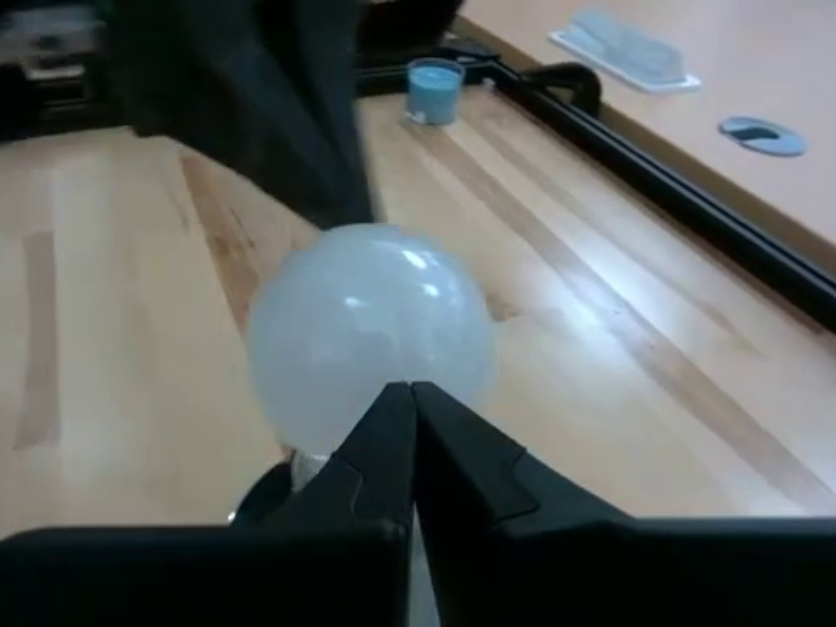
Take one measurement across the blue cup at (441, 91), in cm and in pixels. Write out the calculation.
Physical size ≈ 4.6 cm
Edge pixels: (408, 91), (460, 91)
Size in the image = 460 - 408 = 52 px
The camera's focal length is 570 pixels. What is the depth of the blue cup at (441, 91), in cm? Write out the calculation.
Depth = focal length × physical size / size in the image = 570 × 4.6 / 52 = 50.4 cm
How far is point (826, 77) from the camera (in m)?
0.660
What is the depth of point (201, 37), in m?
0.137
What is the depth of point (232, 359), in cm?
29.7
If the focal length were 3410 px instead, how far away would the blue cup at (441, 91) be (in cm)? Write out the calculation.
Depth = focal length × physical size / size in the image = 3410 × 4.6 / 52 = 301.7 cm
